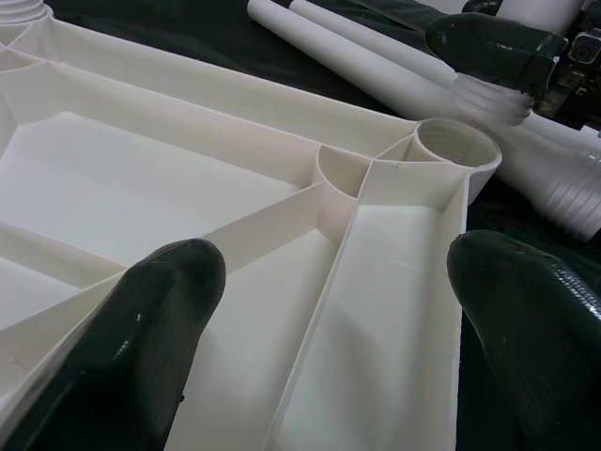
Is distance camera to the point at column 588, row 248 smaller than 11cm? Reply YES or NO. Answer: NO
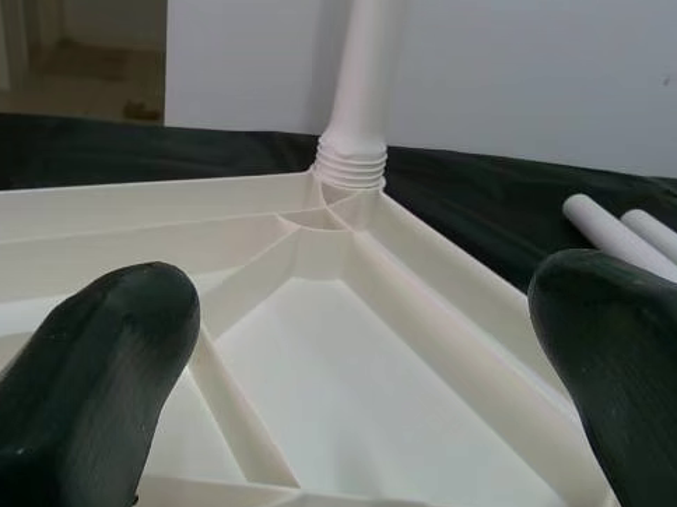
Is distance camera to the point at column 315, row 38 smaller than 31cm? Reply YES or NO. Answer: NO
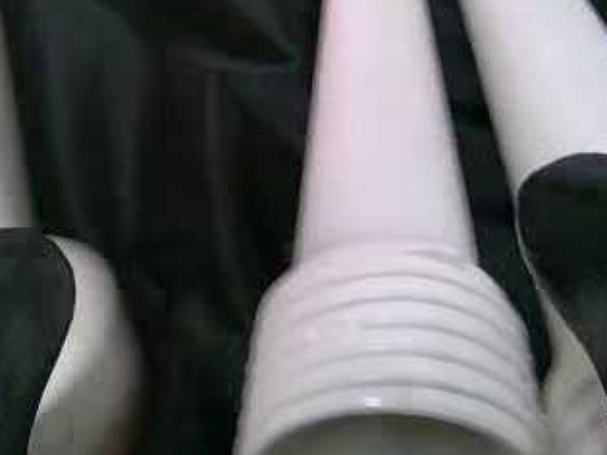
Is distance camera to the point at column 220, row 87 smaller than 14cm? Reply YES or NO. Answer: NO
